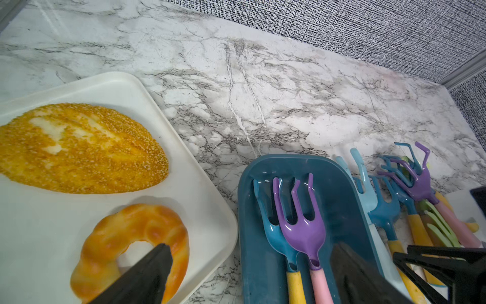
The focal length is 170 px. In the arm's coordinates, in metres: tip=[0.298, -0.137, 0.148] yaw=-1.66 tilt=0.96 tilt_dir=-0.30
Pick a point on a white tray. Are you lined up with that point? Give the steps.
White tray: at (184, 157)
Going straight down, the gripper lands at: (217, 247)
Error right in the image ≈ -0.056 m
Error up in the image ≈ 0.108 m
Image right, in the arm's axes = (cos(yaw), sin(yaw)) = (cos(-1.66), sin(-1.66)) = (-0.089, -0.996)
Image up, in the arm's axes = (-sin(yaw), cos(yaw)) = (0.996, -0.089)
Move = error right × image right + error up × image up = -0.056 × (-0.089, -0.996) + 0.108 × (0.996, -0.089) = (0.113, 0.046) m
Target = tip + move = (0.298, -0.137) + (0.113, 0.046) = (0.411, -0.091) m
Distance to move = √(0.113² + 0.046²) = 0.122 m
Lined up (within 0.02 m)? 0.122 ≥ 0.02, so no
